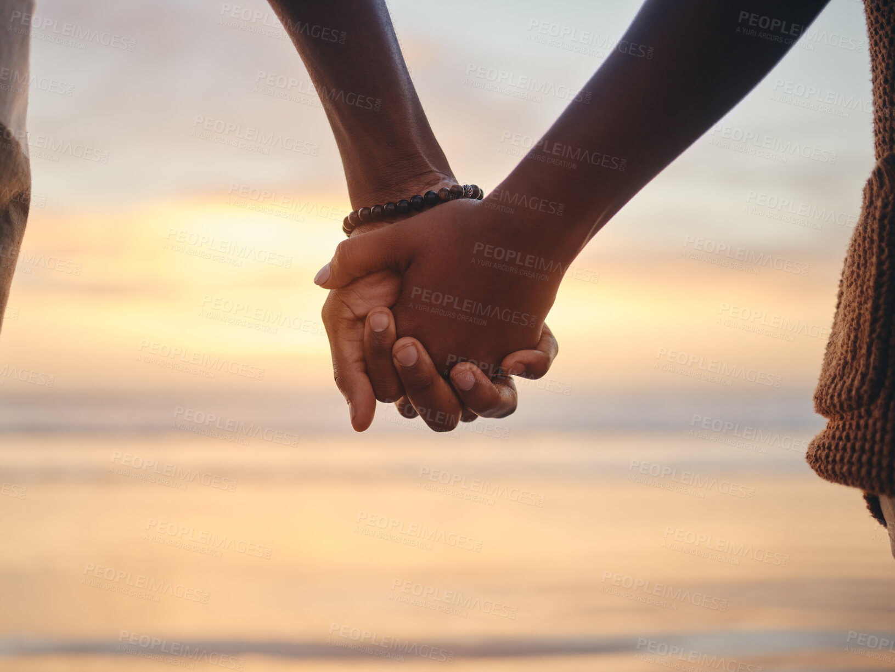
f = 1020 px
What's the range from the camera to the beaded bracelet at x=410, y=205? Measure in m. 0.520
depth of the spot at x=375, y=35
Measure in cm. 51.9
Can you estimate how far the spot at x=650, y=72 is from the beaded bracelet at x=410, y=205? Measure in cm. 13.9
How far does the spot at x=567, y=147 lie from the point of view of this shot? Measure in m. 0.468
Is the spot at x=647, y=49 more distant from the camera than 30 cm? yes
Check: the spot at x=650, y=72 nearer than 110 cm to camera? yes
